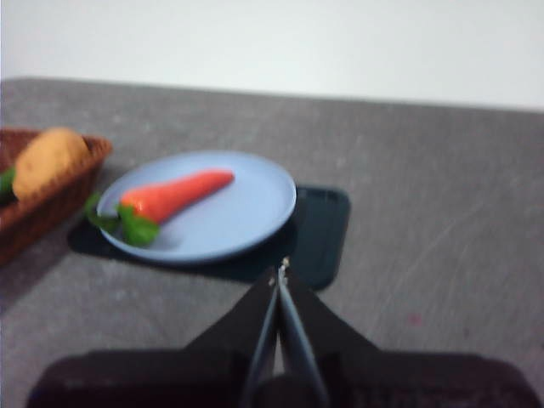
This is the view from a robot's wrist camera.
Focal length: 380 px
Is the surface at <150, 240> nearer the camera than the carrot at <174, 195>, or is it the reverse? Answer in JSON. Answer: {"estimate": "surface at <150, 240>"}
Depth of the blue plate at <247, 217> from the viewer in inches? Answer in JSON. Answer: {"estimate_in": 15.8}
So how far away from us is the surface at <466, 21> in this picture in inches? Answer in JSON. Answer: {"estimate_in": 24.7}
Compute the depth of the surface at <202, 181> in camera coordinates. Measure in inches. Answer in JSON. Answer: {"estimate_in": 16.8}
